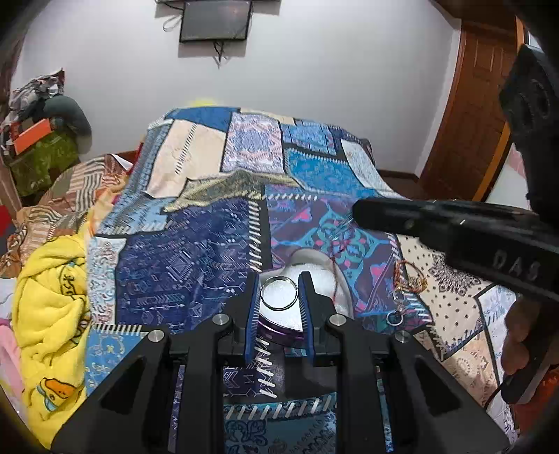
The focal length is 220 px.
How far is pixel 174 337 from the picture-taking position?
0.068m

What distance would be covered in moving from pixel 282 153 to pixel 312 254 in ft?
1.442

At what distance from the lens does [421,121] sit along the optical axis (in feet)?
5.060

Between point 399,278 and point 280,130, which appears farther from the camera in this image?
point 280,130

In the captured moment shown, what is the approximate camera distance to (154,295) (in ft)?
0.636

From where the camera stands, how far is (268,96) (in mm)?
1218

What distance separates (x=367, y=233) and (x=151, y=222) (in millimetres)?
313

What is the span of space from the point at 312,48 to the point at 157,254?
146.5cm

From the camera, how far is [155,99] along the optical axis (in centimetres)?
101.0

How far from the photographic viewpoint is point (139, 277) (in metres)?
0.206

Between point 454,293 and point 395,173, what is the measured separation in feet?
6.621

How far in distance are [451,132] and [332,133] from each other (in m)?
1.649

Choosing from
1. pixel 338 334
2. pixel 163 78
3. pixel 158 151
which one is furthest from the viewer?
pixel 163 78

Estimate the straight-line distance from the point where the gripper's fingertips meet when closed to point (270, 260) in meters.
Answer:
0.108

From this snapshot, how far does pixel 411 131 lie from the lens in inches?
63.36

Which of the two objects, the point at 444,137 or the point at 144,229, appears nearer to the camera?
the point at 144,229

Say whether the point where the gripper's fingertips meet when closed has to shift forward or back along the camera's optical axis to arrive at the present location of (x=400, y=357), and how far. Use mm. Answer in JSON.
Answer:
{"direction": "back", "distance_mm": 78}

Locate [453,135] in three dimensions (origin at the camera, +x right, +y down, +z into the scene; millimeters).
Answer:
(1610, -836, 1380)

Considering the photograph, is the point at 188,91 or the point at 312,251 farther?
the point at 188,91

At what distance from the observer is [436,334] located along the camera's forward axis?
184 millimetres

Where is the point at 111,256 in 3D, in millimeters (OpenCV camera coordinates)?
(-235, 43, 228)

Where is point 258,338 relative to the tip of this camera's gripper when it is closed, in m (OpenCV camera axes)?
(-0.019, 0.066, 0.041)

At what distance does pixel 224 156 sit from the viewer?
53.8 cm

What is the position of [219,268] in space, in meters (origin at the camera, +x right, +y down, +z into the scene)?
(-0.064, 0.045, 0.216)

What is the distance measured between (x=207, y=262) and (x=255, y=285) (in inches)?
4.74

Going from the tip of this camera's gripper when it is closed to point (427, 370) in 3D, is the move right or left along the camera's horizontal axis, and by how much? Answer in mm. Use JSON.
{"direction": "right", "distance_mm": 47}

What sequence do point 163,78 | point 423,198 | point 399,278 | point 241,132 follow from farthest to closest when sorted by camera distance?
1. point 423,198
2. point 163,78
3. point 241,132
4. point 399,278
